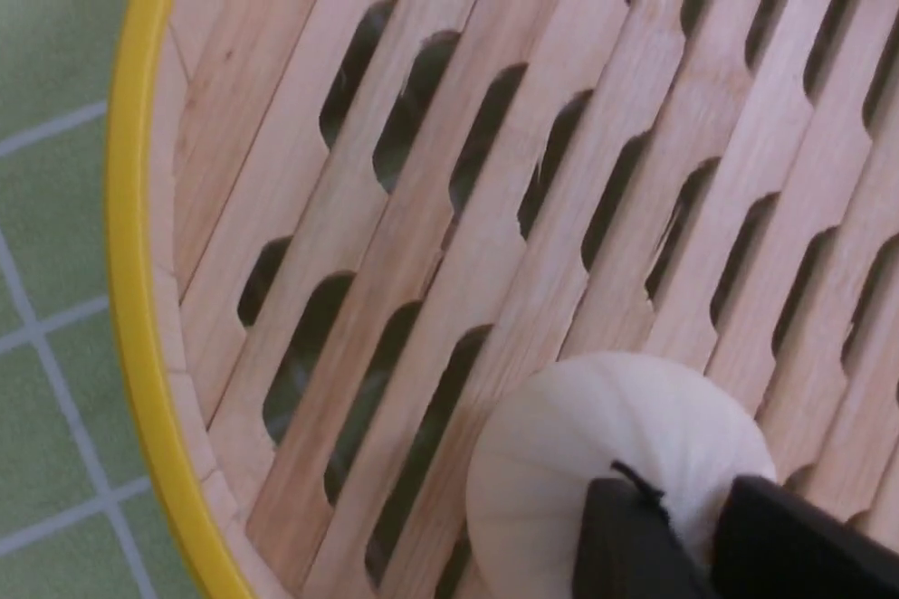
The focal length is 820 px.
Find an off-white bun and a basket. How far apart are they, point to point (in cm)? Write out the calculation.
Off-white bun: at (615, 405), depth ≈ 12.7 cm
Basket: at (450, 191), depth ≈ 15.3 cm
Gap in the image plane ≈ 4.4 cm
Depth gap = 15.3 − 12.7 = 2.6 cm
Straight-line distance = √(gap in the image plane² + depth gap²) = √(4.4² + 2.6²) = 5.1 cm
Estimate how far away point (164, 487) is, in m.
0.12
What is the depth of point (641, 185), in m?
0.16
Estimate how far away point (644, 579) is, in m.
0.09
